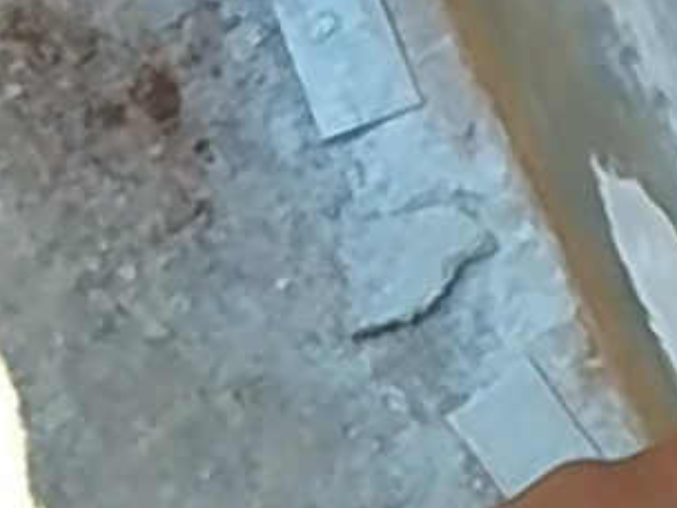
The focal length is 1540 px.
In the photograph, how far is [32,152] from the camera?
165.4cm

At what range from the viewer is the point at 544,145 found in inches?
55.59

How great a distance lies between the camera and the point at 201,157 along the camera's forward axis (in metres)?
1.630

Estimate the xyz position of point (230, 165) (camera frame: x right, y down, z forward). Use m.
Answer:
(-0.114, -0.093, 1.622)

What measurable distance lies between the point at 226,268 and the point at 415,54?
0.983ft

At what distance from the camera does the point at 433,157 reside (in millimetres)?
1595

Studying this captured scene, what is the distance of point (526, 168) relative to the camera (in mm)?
1477

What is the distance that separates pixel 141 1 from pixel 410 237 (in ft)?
1.314

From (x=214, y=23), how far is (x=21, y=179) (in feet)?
0.873

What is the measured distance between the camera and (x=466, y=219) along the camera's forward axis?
61.79 inches

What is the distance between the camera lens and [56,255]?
1628 mm

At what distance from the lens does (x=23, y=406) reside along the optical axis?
5.226ft

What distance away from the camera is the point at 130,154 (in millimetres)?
1643

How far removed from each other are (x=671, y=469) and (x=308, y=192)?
1248 millimetres

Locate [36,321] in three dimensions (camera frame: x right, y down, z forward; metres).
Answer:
(-0.315, 0.070, 1.620)

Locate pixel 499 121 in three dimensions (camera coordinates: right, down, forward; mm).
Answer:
(163, -134, 1550)
